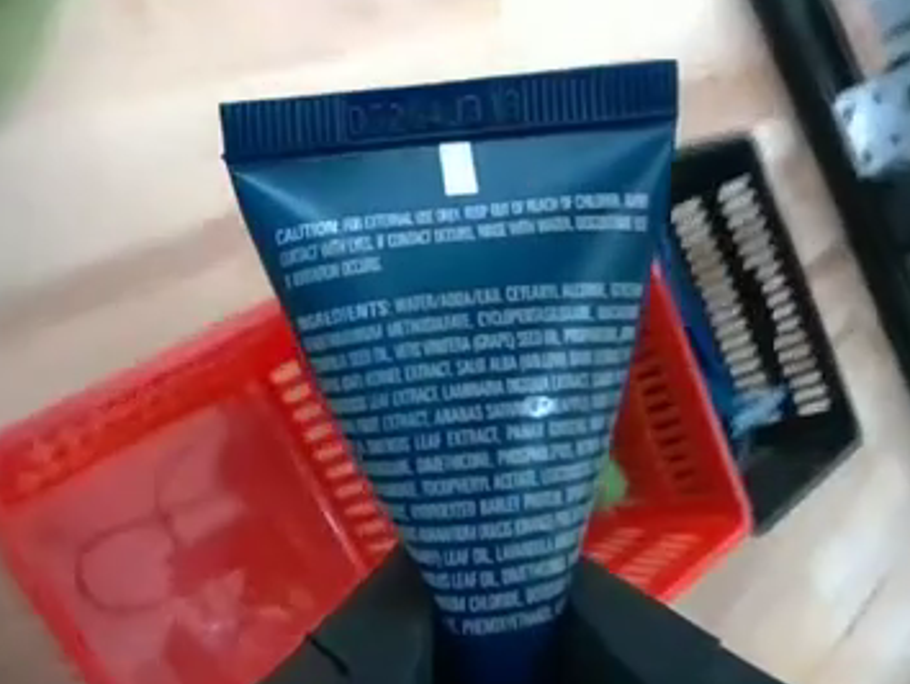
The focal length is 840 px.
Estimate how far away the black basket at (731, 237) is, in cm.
37.5
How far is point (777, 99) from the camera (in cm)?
51.2
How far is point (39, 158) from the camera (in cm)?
24.4
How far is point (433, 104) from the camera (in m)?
0.083
